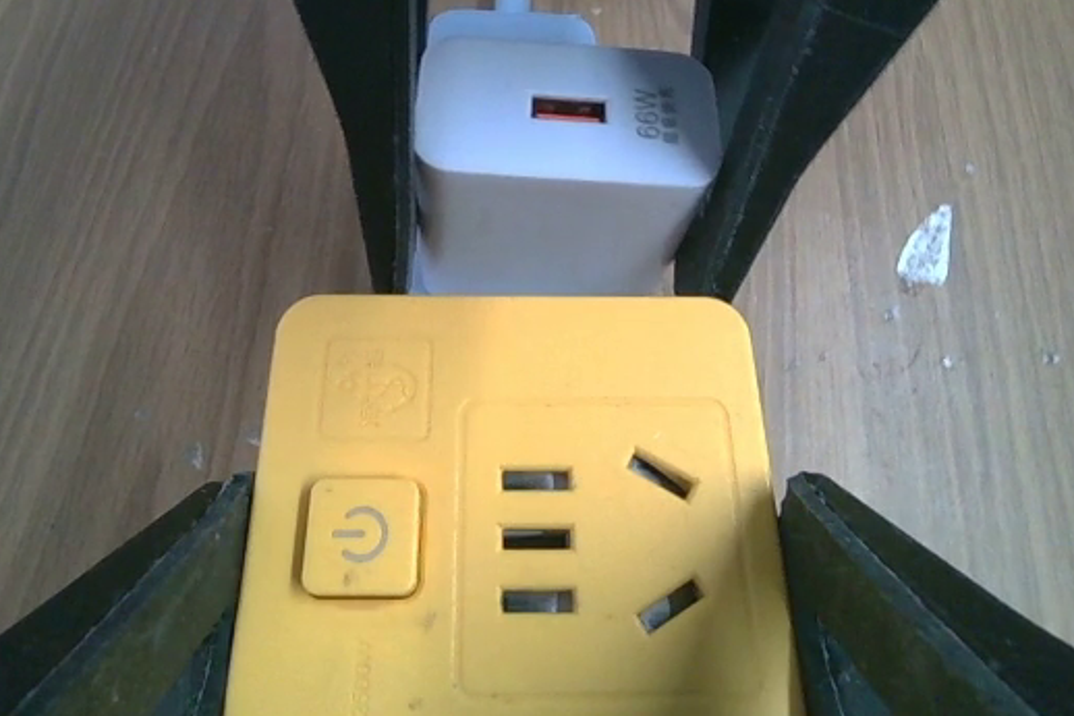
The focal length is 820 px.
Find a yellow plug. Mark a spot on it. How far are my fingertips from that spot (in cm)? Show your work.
Where the fingertips would meet: at (519, 531), depth ~ 9.5 cm
Yellow plug: at (513, 519), depth ~ 8.9 cm
Forward = object depth - fingertip depth = 8.9 - 9.5 = -0.6 cm
Right of the fingertips ~ -0.1 cm
Down from the fingertips ~ -0.4 cm
Straight-line distance = sqrt(forward**2 + right**2 + down**2) = sqrt((-0.6)**2 + (-0.1)**2 + (-0.4)**2) = 0.7 cm
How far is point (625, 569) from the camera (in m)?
0.087
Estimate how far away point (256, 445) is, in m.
0.191
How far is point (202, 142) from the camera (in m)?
0.225
